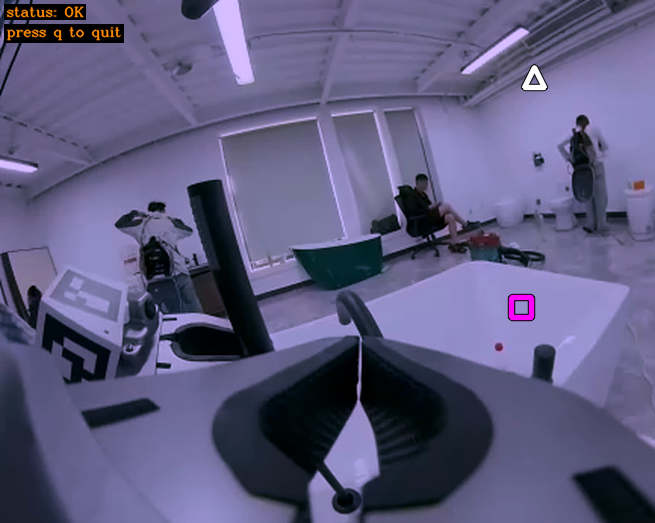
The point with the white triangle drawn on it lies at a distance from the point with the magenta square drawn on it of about 4.1 m.
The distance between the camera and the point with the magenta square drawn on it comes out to 0.8 m.
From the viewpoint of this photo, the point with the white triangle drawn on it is 2.0 m away.
